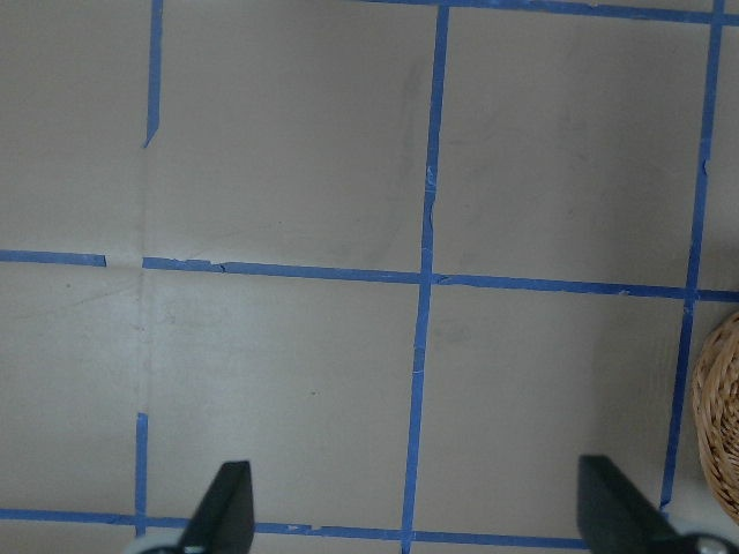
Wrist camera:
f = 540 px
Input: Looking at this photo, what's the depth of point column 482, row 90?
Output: 46.1 centimetres, roughly.
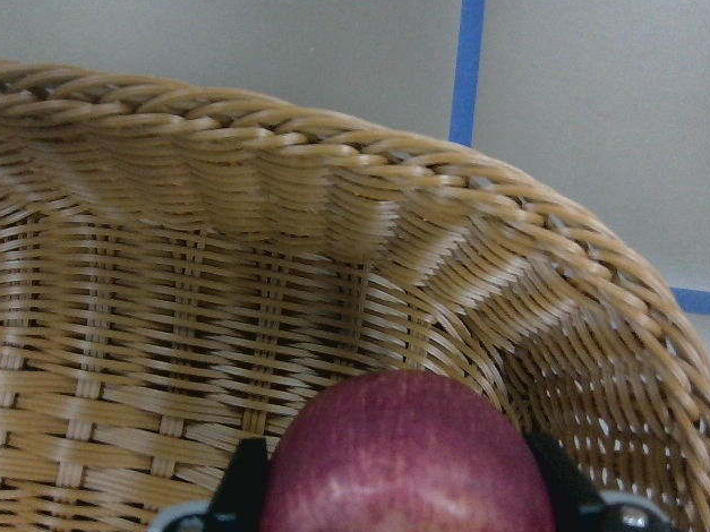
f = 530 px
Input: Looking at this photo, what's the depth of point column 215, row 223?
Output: 19.7 centimetres, roughly.
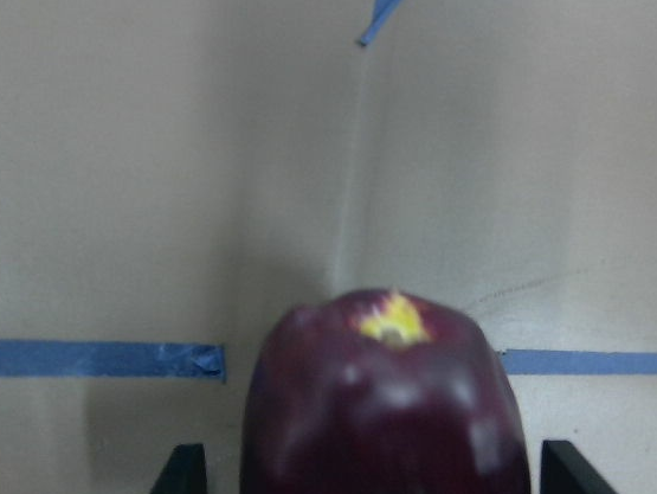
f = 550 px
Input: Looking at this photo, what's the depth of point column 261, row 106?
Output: 16.2 centimetres, roughly.
